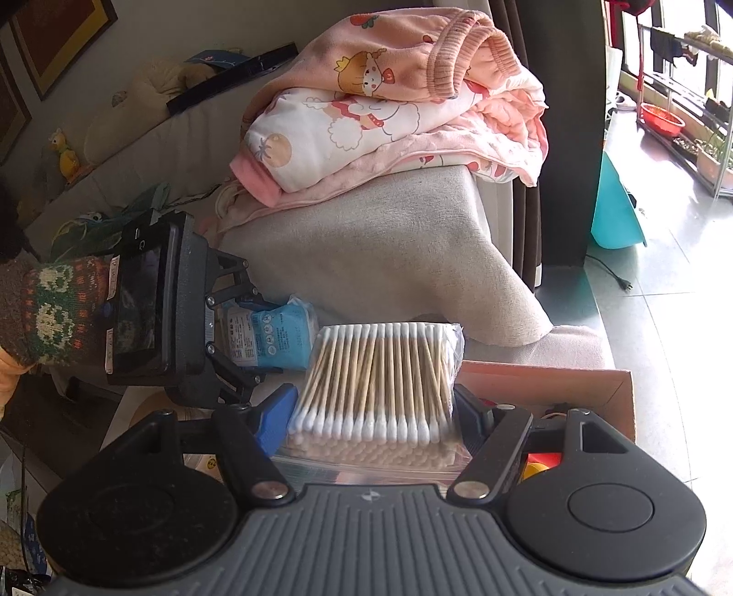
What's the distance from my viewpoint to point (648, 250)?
Approx. 920 millimeters.

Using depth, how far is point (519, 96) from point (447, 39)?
Approx. 181 millimeters.

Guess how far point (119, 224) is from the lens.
Approx. 863 millimeters.

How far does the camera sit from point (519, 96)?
Approx. 342 millimeters.

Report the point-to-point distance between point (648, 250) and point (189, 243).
Approx. 1346 millimeters.

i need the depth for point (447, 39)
Approx. 217 millimeters.

